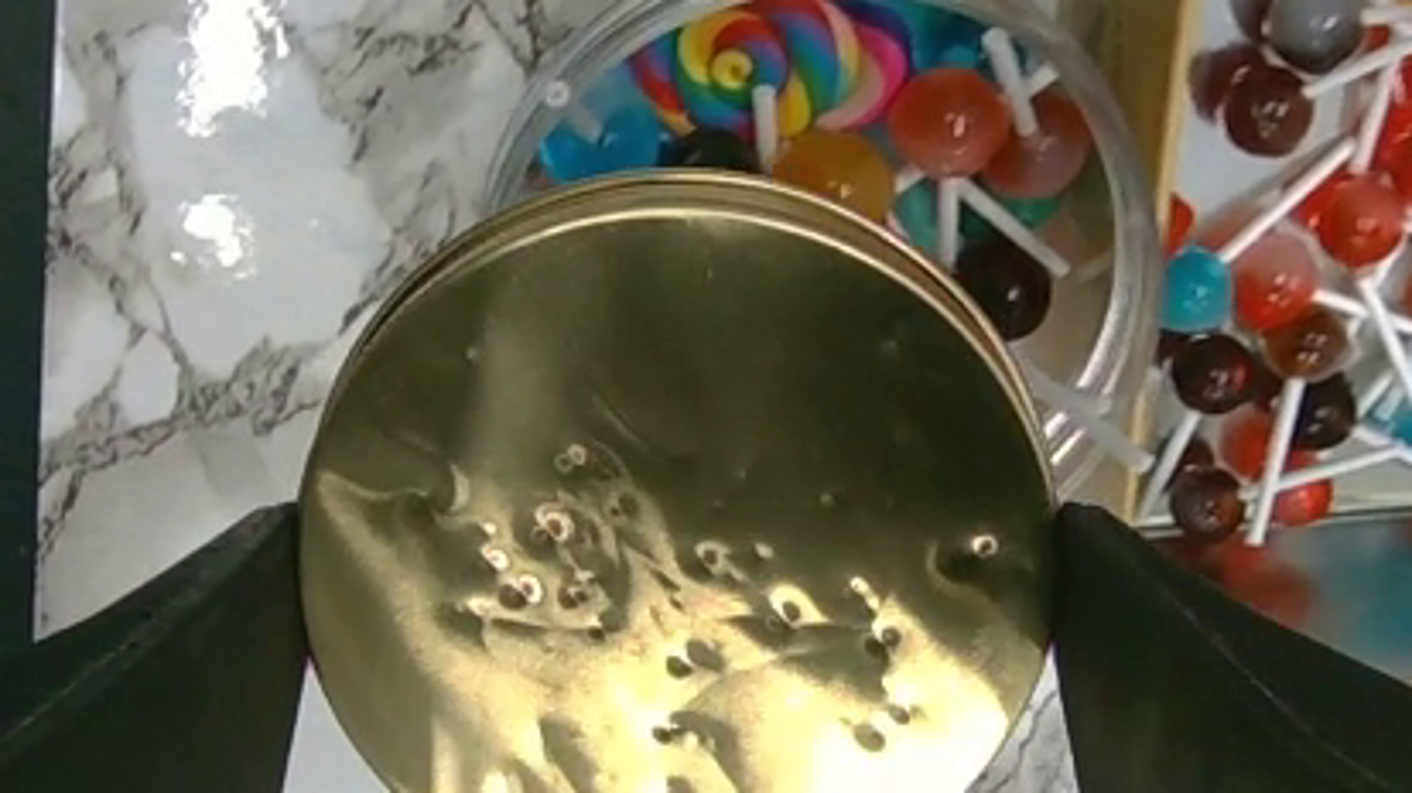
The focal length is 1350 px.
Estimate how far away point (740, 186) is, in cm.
13.3
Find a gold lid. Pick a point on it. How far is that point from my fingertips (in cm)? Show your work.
Where the fingertips would meet: at (686, 540), depth ≈ 14.9 cm
Gold lid: at (675, 552), depth ≈ 13.8 cm
Forward = object depth - fingertip depth = 13.8 - 14.9 = -1.1 cm
Right of the fingertips ≈ -0.1 cm
Down from the fingertips ≈ 0.0 cm
Straight-line distance = sqrt(forward^2 + right^2 + down^2) = sqrt((-1.1)^2 + (-0.1)^2 + 0.0^2) = 1.1 cm
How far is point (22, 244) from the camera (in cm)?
21.8
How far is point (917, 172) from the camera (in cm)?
18.6
